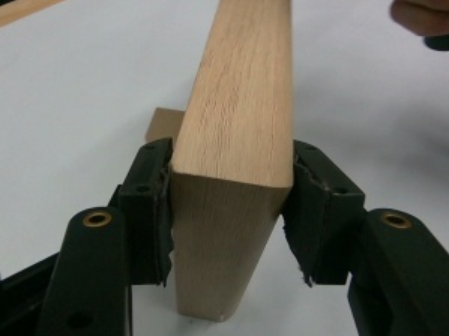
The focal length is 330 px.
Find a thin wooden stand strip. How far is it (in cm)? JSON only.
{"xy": [230, 164], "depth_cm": 7.6}
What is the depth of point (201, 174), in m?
0.074
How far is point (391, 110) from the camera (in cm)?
26.7
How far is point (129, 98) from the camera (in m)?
0.280
